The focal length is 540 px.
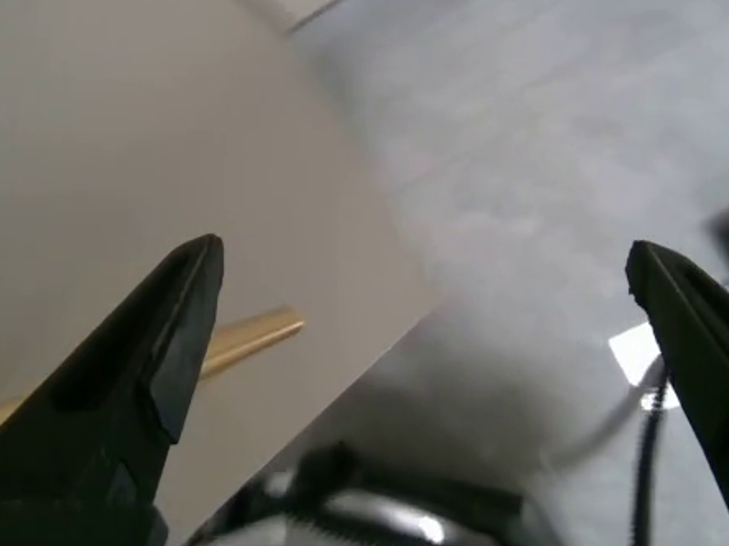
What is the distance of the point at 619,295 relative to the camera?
0.696m

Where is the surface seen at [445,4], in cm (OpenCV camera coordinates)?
(11.0, -36.9, 72.5)

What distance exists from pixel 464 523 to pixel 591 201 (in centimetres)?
42.8

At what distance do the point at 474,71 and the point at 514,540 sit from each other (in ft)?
1.904

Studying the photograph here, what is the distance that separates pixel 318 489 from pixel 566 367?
368 mm

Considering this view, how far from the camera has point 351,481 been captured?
1.894ft

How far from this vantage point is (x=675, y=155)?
660 millimetres

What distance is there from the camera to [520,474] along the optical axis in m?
0.752

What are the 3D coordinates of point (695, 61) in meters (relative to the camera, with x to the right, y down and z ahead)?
(0.412, -0.264, 0.644)

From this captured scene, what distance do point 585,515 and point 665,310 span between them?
0.737 meters

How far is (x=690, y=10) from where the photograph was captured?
2.101 feet

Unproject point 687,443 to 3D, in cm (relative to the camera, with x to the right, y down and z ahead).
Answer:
(42.6, 22.5, 69.0)

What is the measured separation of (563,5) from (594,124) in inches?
6.29

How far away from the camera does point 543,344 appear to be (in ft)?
2.386

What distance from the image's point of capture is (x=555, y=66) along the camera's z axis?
2.274ft

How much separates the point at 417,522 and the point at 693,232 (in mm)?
488

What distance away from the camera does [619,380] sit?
27.73 inches

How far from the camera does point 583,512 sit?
0.734 metres
